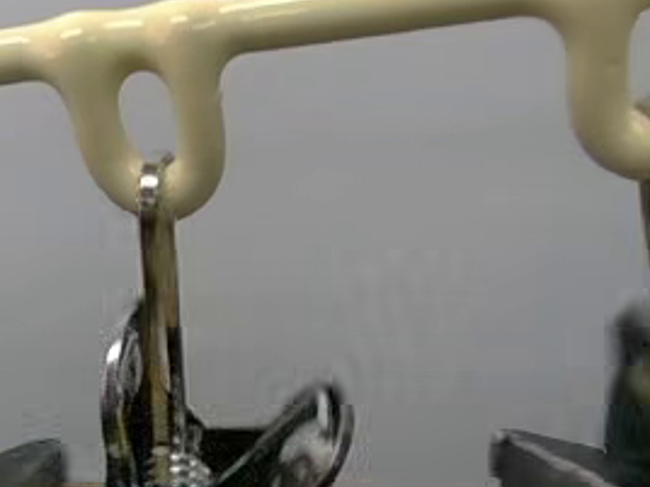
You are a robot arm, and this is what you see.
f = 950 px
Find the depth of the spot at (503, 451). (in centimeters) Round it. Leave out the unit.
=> 11
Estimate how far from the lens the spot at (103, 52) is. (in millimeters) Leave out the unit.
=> 117
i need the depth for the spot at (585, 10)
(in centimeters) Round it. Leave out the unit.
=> 11
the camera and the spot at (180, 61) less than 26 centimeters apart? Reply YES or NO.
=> YES.
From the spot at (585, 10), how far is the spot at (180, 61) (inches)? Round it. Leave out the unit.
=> 2
